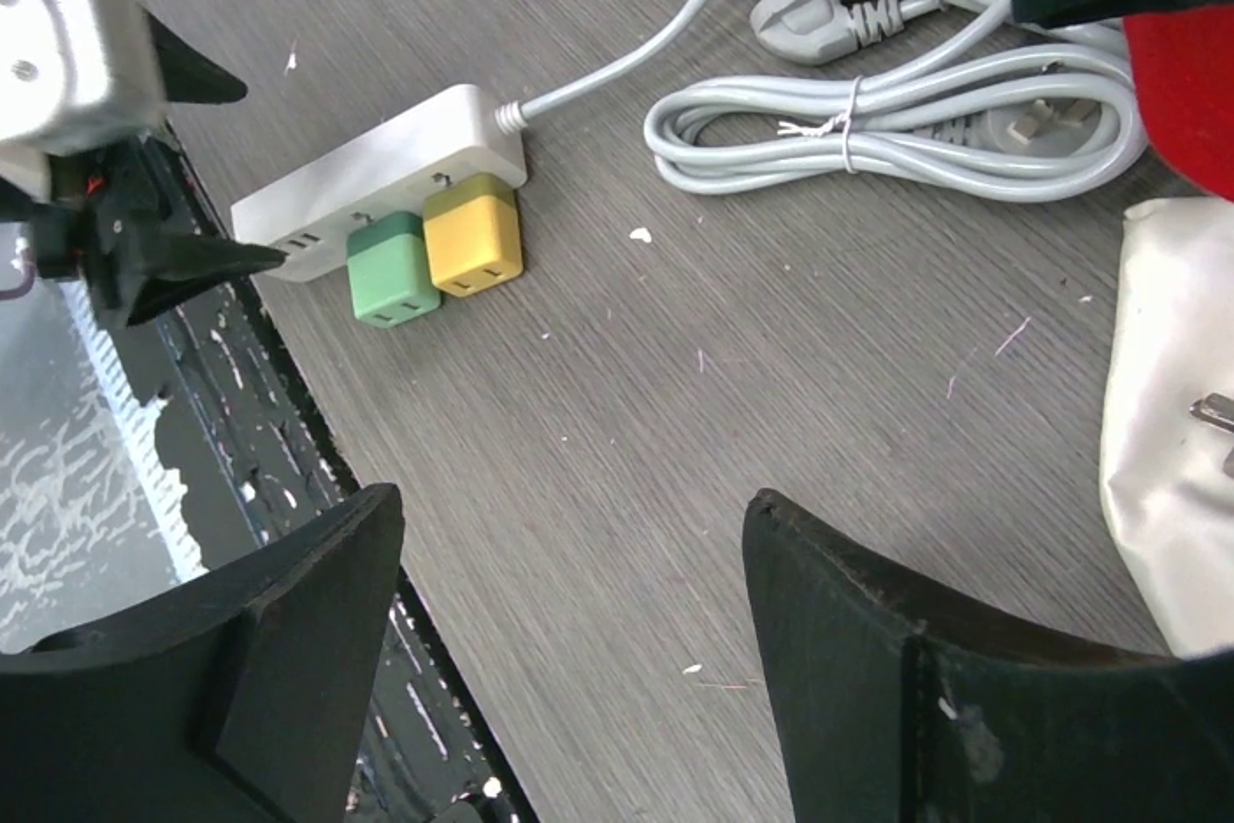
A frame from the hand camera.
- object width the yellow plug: 4.5 centimetres
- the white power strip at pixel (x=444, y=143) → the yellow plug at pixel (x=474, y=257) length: 5.1 centimetres
